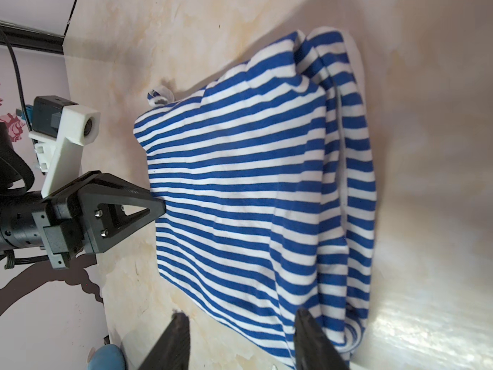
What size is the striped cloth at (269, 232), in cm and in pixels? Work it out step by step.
True span ≈ 17.0 cm
Endpoints: (239, 64), (293, 365)
Span in pixels = √((293 − 239)² + (365 − 64)²) = 306 px
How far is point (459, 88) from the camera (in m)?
0.095
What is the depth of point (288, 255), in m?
0.121
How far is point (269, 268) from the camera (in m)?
0.161
